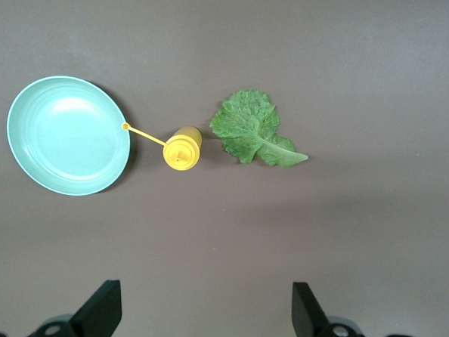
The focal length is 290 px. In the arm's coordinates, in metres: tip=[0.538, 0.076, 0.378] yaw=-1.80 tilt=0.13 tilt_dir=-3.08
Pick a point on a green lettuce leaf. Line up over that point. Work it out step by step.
Green lettuce leaf: at (246, 122)
Spot straight below the gripper: (212, 165)
Offset right in the picture ≈ 0.059 m
Offset up in the picture ≈ 0.077 m
Picture right, in the arm's axes = (cos(yaw), sin(yaw)) = (cos(-1.80), sin(-1.80)) = (-0.227, -0.974)
Picture up, in the arm's axes = (-sin(yaw), cos(yaw)) = (0.974, -0.227)
Move = offset right * picture right + offset up * picture up = 0.059 * (-0.227, -0.974) + 0.077 * (0.974, -0.227) = (0.062, -0.075) m
New position = tip + move = (0.538, 0.076) + (0.062, -0.075) = (0.600, 0.001) m
Length of the move = sqrt(0.062^2 + (-0.075)^2) = 0.097 m
Already lined up (within 0.02 m)? 0.097 >= 0.02, so no
